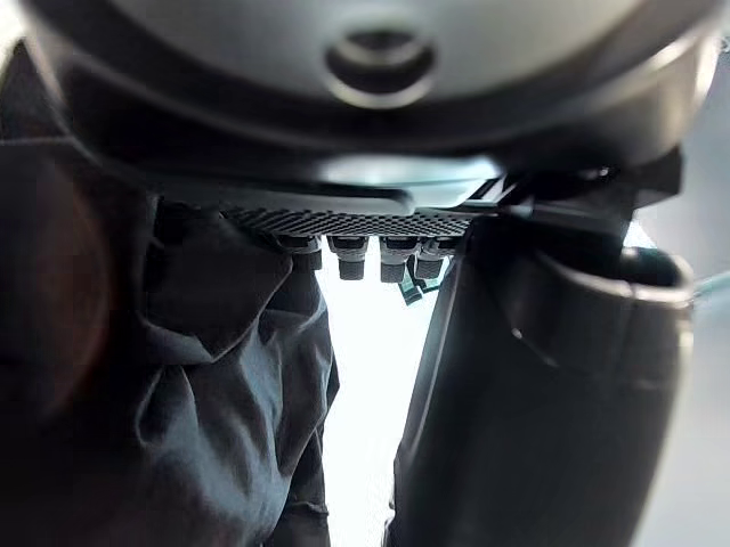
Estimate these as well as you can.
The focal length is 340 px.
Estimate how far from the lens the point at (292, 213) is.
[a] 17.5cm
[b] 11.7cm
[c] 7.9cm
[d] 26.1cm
c
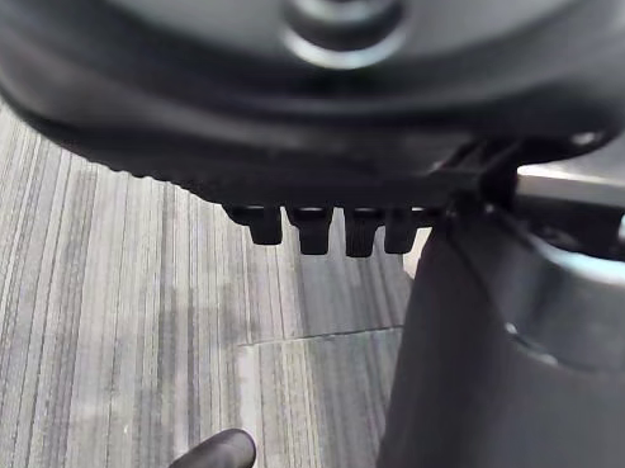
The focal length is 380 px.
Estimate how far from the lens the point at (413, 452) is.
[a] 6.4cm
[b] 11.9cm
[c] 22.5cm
a
